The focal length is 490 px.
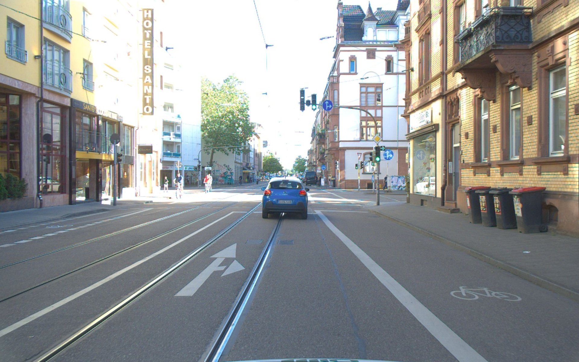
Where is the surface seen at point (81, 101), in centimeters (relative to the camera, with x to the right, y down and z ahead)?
(-1157, -396, 2654)

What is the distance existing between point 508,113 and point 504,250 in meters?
6.24

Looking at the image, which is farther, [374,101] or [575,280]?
[374,101]

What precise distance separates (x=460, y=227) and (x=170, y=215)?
1120 centimetres

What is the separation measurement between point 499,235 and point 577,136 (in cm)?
272

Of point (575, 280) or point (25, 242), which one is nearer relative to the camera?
point (575, 280)

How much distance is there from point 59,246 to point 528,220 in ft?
36.4

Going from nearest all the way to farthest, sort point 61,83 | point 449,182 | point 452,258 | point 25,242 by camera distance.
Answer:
1. point 452,258
2. point 25,242
3. point 449,182
4. point 61,83

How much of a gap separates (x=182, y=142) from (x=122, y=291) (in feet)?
226

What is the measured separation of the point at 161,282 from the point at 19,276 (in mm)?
2464

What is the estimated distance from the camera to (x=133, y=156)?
3529cm

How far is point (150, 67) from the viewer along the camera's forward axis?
3602 cm

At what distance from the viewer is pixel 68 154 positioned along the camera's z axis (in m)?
25.3

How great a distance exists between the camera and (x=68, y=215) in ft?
64.7

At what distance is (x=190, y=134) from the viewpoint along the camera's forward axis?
78044 mm

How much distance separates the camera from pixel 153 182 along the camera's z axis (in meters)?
40.5

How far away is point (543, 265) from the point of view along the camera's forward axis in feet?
26.7

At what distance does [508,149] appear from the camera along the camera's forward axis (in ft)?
48.1

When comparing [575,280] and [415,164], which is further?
[415,164]

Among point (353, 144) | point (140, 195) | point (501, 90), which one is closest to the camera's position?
point (501, 90)

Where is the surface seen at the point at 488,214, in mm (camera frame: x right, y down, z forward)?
(5496, 969, 13754)

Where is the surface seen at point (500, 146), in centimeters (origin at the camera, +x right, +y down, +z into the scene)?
(634, -92, 1498)

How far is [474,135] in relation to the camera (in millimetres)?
17118
